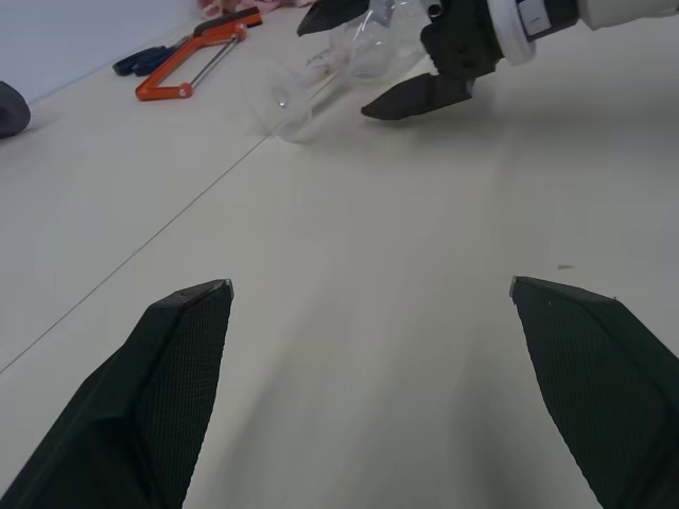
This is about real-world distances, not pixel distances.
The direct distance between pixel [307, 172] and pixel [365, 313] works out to 12.4 cm.
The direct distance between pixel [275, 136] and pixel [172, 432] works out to 27.2 cm.
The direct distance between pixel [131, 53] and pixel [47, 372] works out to 56.6 cm.
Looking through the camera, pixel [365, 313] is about 17.8 cm away.
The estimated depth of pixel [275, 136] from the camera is 31.2 cm.
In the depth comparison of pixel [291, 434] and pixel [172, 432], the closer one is pixel [172, 432].
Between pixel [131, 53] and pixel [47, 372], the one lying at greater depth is pixel [131, 53].
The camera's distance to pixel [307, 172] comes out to 26.8 cm.
